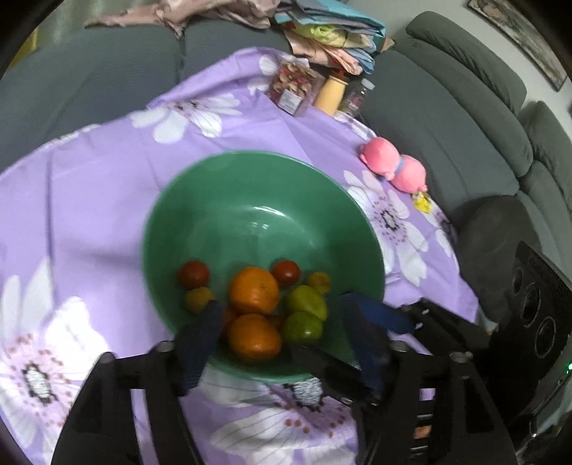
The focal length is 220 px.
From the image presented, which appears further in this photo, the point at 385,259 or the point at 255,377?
the point at 385,259

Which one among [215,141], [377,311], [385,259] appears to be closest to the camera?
[377,311]

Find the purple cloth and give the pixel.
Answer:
(89, 200)

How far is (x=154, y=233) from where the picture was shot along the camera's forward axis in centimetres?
14.1

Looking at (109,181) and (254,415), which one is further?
(109,181)

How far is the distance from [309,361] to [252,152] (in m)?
0.186

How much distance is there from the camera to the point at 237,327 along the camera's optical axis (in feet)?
0.487

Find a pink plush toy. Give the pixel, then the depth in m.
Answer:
(393, 166), 0.426 m

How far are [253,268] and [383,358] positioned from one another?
5.60 inches

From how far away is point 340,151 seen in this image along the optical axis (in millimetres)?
444

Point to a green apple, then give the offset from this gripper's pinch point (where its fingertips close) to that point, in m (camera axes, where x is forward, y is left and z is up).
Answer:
(303, 326), offset (0.039, -0.015, -0.031)

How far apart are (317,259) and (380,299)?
99 millimetres

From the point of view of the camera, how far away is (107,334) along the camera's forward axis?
133 mm

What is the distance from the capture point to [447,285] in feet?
1.228

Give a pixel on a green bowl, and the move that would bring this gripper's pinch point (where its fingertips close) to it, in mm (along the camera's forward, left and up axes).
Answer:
(250, 186), offset (101, 36, 98)

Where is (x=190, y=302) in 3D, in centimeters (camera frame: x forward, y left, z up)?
(17.3, 8.1, -4.9)

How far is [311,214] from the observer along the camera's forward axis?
0.836 feet

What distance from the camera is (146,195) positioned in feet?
0.702

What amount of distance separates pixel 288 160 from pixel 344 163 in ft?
0.819

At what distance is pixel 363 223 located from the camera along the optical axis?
0.698 ft

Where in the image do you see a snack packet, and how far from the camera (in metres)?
(293, 88), 0.395 metres

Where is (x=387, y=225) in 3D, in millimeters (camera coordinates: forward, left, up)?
(372, -189, 37)

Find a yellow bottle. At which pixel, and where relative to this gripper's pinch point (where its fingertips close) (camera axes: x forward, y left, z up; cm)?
(333, 95), offset (36.8, -13.4, 45.0)
